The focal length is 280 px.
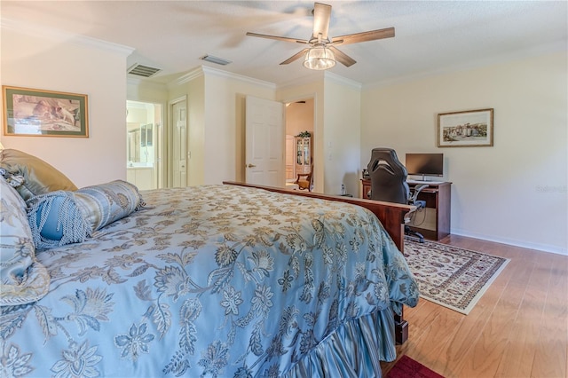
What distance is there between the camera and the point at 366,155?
5.15 meters

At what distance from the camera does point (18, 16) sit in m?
2.66

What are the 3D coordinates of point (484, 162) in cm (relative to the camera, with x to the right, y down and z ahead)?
(271, -35, 383)

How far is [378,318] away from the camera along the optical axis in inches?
58.9

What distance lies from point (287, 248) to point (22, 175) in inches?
40.8

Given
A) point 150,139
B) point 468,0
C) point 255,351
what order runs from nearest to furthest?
point 255,351 < point 468,0 < point 150,139

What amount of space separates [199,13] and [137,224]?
226 cm

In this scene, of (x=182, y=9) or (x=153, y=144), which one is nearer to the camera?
(x=182, y=9)

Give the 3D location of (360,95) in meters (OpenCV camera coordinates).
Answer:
(1.39, -1.70, 5.13)

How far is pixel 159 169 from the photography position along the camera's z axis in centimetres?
541

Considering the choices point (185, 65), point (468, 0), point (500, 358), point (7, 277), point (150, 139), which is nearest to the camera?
point (7, 277)

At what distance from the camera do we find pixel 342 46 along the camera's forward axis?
3361mm

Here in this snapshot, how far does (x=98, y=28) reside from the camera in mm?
2889

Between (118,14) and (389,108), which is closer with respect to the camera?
(118,14)

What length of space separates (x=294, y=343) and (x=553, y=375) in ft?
4.68

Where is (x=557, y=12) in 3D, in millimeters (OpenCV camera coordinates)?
(2475, -1592, 2559)

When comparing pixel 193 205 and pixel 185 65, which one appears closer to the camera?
pixel 193 205

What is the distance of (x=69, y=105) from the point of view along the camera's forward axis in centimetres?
309

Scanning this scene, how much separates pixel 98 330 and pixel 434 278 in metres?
2.69

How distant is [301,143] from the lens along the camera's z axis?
8.70 metres

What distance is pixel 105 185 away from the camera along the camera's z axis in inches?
52.0

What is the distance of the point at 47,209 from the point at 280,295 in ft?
2.66

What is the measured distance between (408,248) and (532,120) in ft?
7.15
